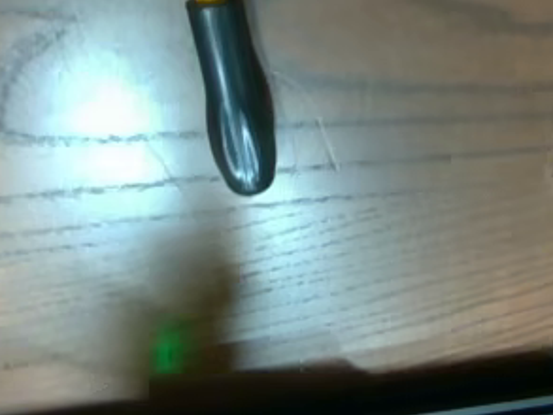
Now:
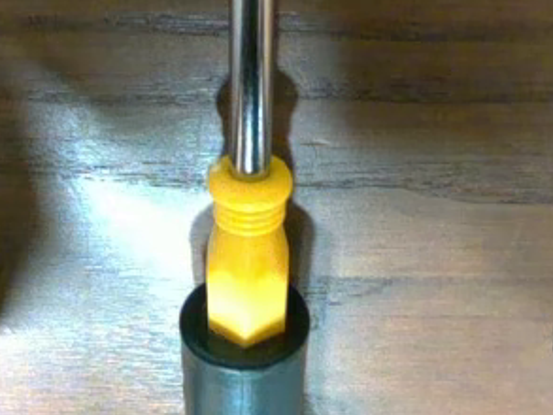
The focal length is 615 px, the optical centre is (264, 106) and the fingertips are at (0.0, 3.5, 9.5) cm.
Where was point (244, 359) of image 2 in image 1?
[210, 4]
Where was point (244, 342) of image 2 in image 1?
out of view
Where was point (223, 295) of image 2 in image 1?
out of view
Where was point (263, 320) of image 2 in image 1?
out of view
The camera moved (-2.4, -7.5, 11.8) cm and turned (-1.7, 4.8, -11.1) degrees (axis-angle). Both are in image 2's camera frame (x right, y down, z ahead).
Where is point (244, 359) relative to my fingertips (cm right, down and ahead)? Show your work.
Same point in image 1: (210, 4)
Lens distortion: small
With the camera's turn undone = (210, 4) rotated by (1.7, -4.8, 11.1) degrees = (180, -29)
Shift in y = -29 - 359 = -388 px
Pixels from centre = -29 - 106 = -135 px
Depth = (focal length * move down - pixels from centre * move ahead) / shift = (615 * (-7.5) - (-135) * 11.8) / (-388) = (-4612.5 - (-1593)) / (-388) = -3019.5 / (-388) = 7.8 cm
Right of the camera = (x - centre x) * depth / focal length = (244 - 264) * 7.8 / 615 = -0.3 cm
Down from the camera = (y - centre y) * depth / focal length = (359 - 106) * 7.8 / 615 = 3.2 cm
From the fingertips = (right, down, depth) - fingertips = (-0.3, 3.2, 7.8) - (0.0, 3.5, 9.5) = (-0.3, -0.3, -1.7) cm
Would closing now pinch that exact spot? yes
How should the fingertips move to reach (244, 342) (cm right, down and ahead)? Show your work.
Same point in image 1: out of view, so can't triangulate
Estimated depth ~ 7.8 cm
Right of the camera = (x - centre x) * depth / focal length = (244 - 264) * 7.8 / 615 = -0.3 cm
Down from the camera = (y - centre y) * depth / focal length = (342 - 106) * 7.8 / 615 = 3.0 cm
From the fingertips = (right, down, depth) - fingertips = (-0.3, 3.0, 7.8) - (0.0, 3.5, 9.5) = (-0.3, -0.5, -1.7) cm
Would closing now pinch that exact spot? maybe
